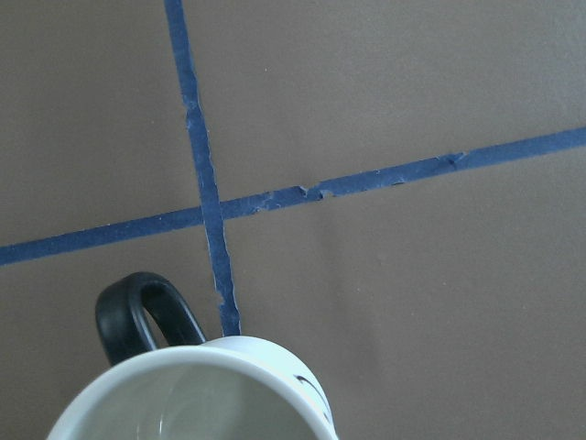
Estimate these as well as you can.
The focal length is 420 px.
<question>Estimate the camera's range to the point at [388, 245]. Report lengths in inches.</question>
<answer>Estimated at 8.5 in.</answer>
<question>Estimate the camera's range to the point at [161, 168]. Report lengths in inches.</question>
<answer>9.0 in from the camera.</answer>
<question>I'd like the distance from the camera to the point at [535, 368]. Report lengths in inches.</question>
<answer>Maybe 8.0 in.</answer>
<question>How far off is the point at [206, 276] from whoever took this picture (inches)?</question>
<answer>That's 8.6 in.</answer>
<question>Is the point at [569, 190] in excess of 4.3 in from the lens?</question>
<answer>Yes</answer>
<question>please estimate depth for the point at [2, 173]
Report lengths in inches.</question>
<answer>Roughly 9.1 in from the viewpoint.</answer>
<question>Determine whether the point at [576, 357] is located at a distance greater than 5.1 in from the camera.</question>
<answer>Yes</answer>
